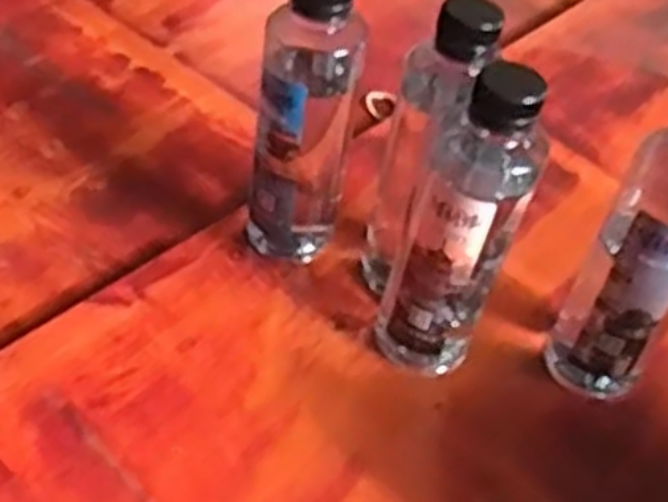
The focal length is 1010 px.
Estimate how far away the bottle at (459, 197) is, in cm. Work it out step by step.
Endpoints: (527, 66), (401, 365)
True size ≈ 16.5 cm
Size in pixels = sqrt((527 - 401)^2 + (365 - 66)^2) = 324 px
Distance = focal length * true size / size in pixels = 1010 * 16.5 / 324 = 51.4 cm
